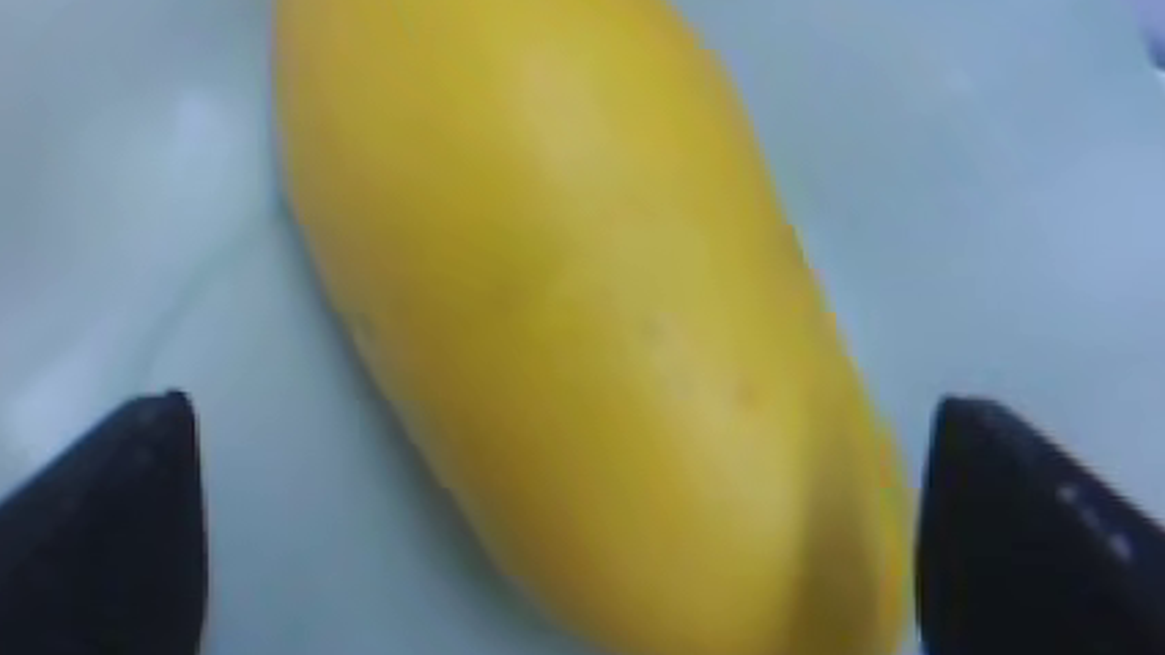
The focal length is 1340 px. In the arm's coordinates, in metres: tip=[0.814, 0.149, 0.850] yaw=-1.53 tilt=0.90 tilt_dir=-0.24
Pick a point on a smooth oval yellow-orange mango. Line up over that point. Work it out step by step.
Smooth oval yellow-orange mango: at (659, 524)
Where the gripper would land: (379, 595)
Error right in the image ≈ 0.014 m
Error up in the image ≈ -0.001 m
Image right, in the arm's axes = (cos(yaw), sin(yaw)) = (cos(-1.53), sin(-1.53)) = (0.041, -0.999)
Image up, in the arm's axes = (-sin(yaw), cos(yaw)) = (0.999, 0.041)
Move = error right · image right + error up · image up = 0.014 · (0.041, -0.999) + (-0.001) · (0.999, 0.041) = (0.000, -0.014) m
Goal = tip + move = (0.814, 0.149) + (0.000, -0.014) = (0.814, 0.135) m
Length of the move = √(0.000² + (-0.014)²) = 0.014 m
Lined up to begin with (within 0.02 m)? 0.014 < 0.02, so yes
